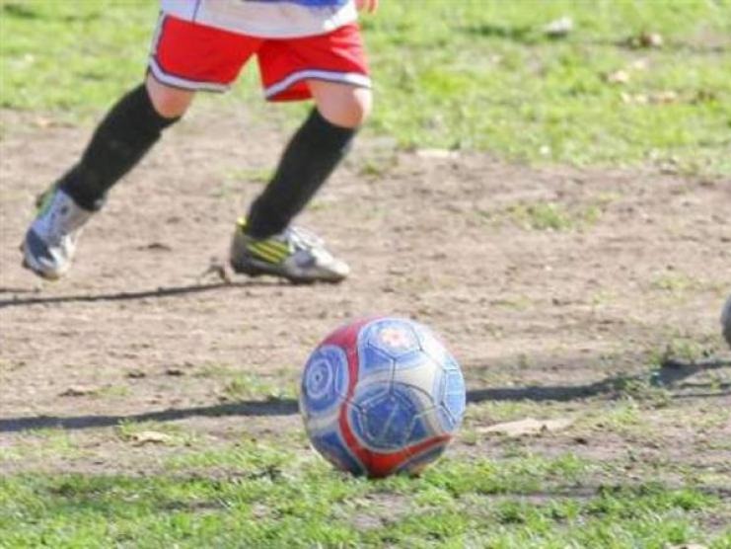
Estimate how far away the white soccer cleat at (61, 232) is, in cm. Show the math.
Endpoints: (68, 195), (34, 274)
True span ≈ 27.3 cm
Span in pixels = sqrt((68 - 34)^2 + (274 - 195)^2) = 86 px
Focal length ≈ 4820 px
Depth = focal length * true span / span in pixels = 4820 * 27.3 / 86 = 1530.1 cm
